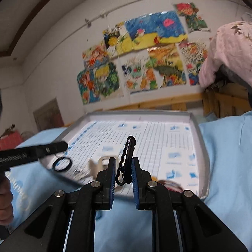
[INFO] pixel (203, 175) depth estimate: 0.142m.
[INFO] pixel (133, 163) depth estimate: 0.107m.
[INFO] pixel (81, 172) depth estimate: 0.218m.
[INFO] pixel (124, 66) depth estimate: 0.989m.
